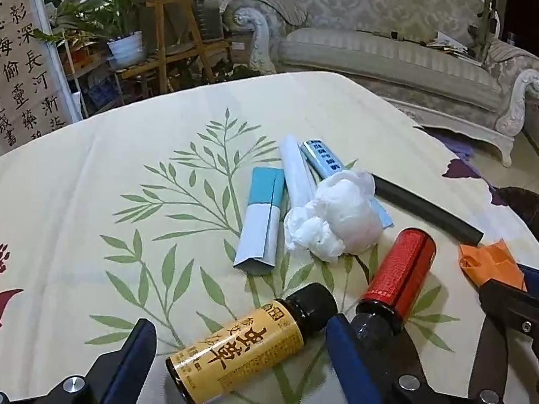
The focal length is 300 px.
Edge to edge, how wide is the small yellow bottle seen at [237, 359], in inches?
It measures about 0.9 inches.
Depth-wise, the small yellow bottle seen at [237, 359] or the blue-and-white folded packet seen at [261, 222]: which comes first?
The small yellow bottle is closer.
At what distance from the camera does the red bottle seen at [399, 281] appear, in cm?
Estimated at 11.7 centimetres.
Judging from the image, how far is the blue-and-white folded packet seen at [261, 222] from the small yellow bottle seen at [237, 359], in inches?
The distance is about 3.1 inches.
